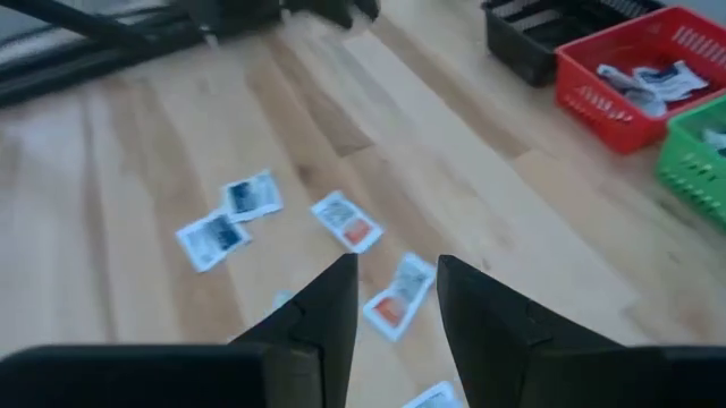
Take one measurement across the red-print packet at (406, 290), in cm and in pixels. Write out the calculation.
True size ≈ 6.2 cm
Edges: (376, 328), (429, 264)
Apparent size = sqrt((429 - 376)^2 + (328 - 264)^2) = 83 px
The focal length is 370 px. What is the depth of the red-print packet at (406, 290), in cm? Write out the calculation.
Distance from the camera = focal length * true size / apparent size = 370 * 6.2 / 83 = 27.6 cm
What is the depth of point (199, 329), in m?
0.271
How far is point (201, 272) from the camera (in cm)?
29.8
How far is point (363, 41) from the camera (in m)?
0.474
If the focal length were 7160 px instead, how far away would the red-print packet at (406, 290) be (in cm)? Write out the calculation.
Distance from the camera = focal length * true size / apparent size = 7160 * 6.2 / 83 = 534.8 cm
